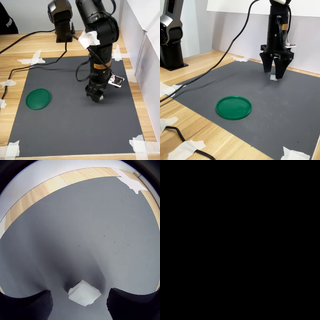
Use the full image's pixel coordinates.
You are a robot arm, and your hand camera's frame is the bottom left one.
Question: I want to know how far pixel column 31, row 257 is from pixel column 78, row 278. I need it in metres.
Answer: Estimated: 0.054 m.

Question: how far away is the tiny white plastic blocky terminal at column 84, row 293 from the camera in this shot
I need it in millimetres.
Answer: I'd estimate 77 mm.

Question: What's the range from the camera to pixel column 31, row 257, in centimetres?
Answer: Depth: 8.5 cm.

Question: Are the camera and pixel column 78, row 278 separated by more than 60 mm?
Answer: Yes.

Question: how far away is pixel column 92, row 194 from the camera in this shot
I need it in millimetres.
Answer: 95 mm, roughly.

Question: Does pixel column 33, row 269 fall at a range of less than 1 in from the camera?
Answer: No.

